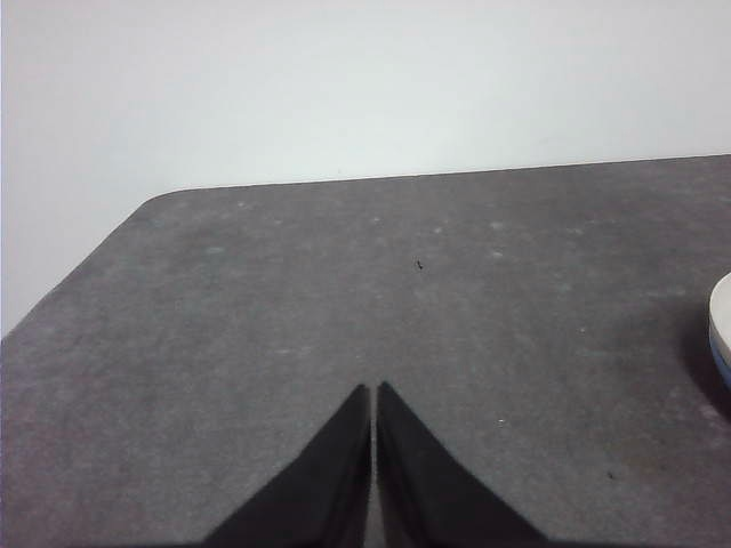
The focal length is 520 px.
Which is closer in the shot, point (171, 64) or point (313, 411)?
point (313, 411)

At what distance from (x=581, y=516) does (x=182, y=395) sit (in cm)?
24.6

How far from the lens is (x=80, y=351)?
0.393 meters

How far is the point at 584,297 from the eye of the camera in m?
0.421

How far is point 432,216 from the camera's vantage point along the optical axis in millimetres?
598

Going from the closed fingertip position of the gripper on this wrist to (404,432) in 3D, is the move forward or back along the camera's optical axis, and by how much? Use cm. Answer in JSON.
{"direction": "back", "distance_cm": 2.7}

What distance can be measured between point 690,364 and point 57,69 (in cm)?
74.0

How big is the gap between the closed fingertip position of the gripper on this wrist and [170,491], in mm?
203

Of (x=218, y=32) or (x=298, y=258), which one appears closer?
(x=298, y=258)

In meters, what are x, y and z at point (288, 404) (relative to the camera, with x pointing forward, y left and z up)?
(0.328, 0.054, -0.082)

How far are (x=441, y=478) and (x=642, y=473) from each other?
23.8 cm

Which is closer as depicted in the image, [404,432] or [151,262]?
[404,432]

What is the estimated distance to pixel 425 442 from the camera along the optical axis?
0.092 metres

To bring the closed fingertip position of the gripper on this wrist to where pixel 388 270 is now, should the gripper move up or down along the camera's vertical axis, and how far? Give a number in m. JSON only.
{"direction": "up", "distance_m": 0.034}

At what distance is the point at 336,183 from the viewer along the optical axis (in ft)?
2.362

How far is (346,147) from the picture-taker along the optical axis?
0.706 m

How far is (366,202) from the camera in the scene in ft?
2.129

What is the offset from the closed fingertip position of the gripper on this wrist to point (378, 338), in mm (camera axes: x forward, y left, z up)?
(263, -2, -18)

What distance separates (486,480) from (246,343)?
8.02 inches

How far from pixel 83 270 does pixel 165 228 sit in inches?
4.32

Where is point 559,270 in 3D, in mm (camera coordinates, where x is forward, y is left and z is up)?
(466, -166, 4)

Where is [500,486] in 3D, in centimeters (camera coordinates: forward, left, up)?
(26.4, -6.4, -10.8)

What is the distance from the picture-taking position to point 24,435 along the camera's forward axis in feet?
1.039

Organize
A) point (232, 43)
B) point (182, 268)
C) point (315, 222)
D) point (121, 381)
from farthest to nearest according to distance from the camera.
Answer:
point (232, 43)
point (315, 222)
point (182, 268)
point (121, 381)

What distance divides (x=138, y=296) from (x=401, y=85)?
0.417 metres

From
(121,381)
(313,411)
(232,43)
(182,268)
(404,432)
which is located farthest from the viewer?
(232,43)

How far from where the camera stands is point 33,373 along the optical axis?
371mm
